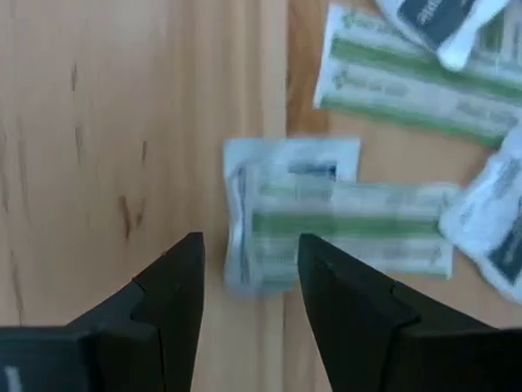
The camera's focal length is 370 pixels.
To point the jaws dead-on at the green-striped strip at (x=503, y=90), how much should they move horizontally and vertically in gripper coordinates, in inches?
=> 3.6 in to the right, 1.7 in up
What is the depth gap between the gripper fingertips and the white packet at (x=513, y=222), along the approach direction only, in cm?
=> 3.2 cm
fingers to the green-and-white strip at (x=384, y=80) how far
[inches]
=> 2.8 in
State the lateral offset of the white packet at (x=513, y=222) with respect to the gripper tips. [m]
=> 0.102 m to the right
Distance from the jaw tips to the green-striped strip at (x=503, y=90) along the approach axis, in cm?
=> 4.2 cm
